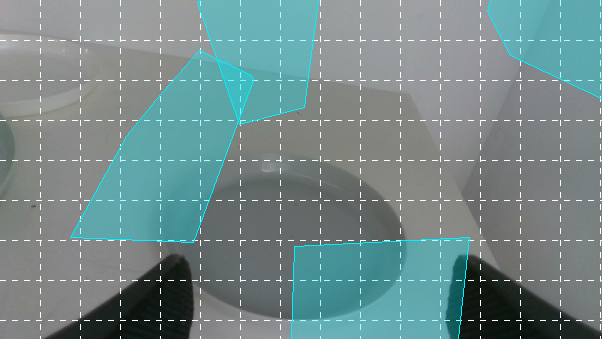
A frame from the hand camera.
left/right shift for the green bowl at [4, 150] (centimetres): 26.5 to the left
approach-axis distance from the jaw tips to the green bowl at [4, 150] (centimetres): 25.1
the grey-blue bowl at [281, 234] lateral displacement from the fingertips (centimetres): 2.3 to the left
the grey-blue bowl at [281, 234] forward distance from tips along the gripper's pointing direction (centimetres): 20.1
